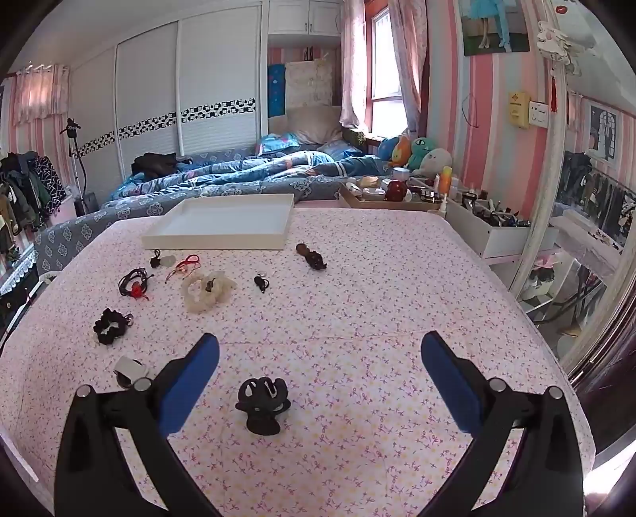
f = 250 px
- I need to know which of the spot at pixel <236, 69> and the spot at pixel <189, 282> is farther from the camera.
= spot at pixel <236, 69>
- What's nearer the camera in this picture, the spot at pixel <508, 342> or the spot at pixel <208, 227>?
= spot at pixel <508, 342>
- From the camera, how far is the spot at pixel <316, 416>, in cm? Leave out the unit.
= 19.8
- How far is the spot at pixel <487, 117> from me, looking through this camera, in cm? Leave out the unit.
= 70.8
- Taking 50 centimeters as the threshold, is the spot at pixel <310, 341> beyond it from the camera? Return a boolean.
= false
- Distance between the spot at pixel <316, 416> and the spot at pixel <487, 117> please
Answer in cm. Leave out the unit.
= 114.8
